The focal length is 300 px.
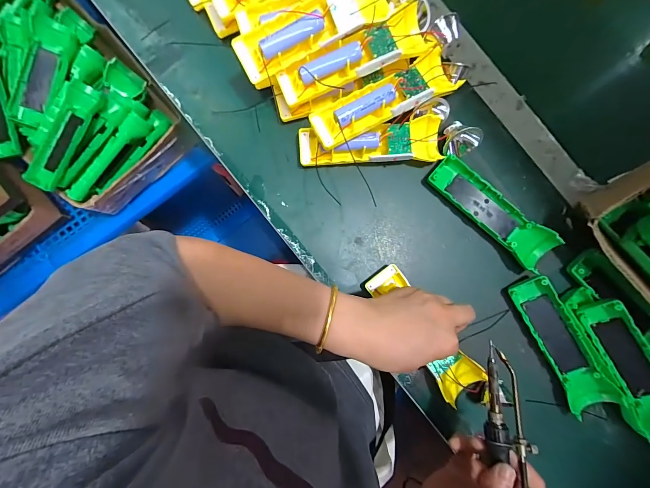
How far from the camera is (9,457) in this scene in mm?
94

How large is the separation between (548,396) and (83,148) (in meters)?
0.718

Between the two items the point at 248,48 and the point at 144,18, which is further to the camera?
the point at 144,18

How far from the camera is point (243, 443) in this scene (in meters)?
0.172

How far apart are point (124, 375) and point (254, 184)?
0.252 m

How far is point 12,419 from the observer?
105 millimetres

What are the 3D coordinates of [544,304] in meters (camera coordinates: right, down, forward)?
(0.253, 0.069, 0.352)

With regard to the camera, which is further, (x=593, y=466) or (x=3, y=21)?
(x=3, y=21)

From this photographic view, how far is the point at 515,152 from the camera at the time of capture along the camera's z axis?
375 mm

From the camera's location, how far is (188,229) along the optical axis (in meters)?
1.019

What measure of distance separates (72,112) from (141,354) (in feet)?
1.540

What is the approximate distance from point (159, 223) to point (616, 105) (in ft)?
3.671

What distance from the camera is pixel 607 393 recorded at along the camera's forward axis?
1.111 ft

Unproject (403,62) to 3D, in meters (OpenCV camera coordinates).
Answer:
(0.085, -0.197, 0.329)

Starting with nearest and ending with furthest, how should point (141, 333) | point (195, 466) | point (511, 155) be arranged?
point (195, 466) < point (141, 333) < point (511, 155)

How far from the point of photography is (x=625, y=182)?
0.326 meters

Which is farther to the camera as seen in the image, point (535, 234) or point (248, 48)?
point (535, 234)

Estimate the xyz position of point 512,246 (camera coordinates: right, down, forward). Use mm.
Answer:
(213, 2, 345)

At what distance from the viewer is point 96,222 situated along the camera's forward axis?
556 mm

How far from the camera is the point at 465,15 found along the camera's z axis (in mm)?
468

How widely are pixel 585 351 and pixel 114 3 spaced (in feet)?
2.237

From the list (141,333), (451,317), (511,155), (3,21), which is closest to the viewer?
(141,333)

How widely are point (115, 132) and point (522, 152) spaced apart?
1.846ft
